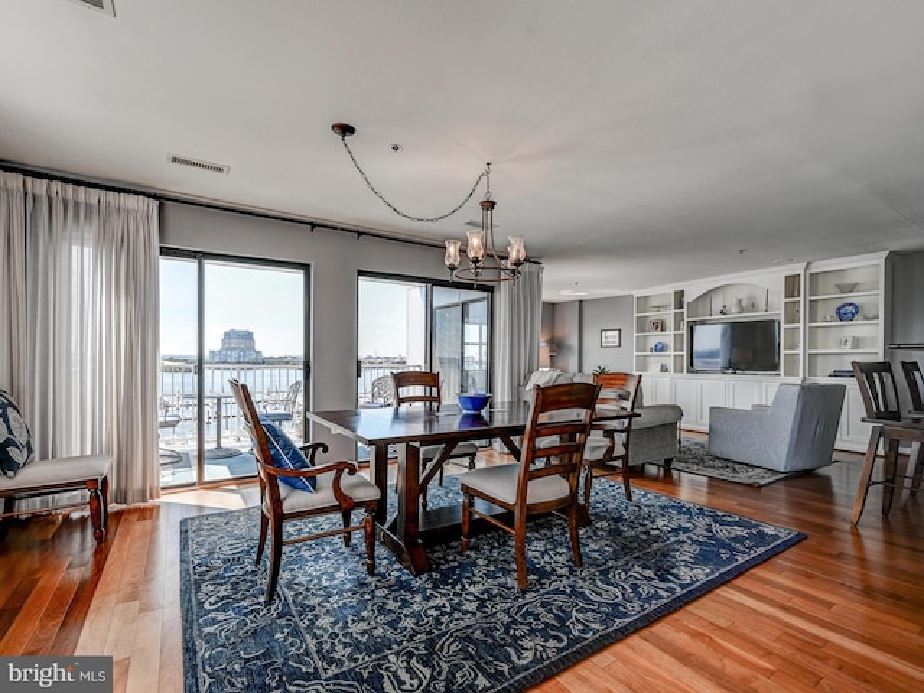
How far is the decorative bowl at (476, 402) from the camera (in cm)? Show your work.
Opposite edges: (458, 399), (490, 399)
True size: about 21.6 cm
Apparent size = 490 - 458 = 32 px
Focal length: about 460 px
Distance = focal length * true size / apparent size = 460 * 21.6 / 32 = 310.5 cm
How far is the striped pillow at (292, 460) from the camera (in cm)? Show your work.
Opposite edges: (261, 420), (313, 491)
True size: about 44.0 cm
Apparent size = sqrt((313 - 261)^2 + (491 - 420)^2) = 88 px
Distance = focal length * true size / apparent size = 460 * 44.0 / 88 = 230.0 cm
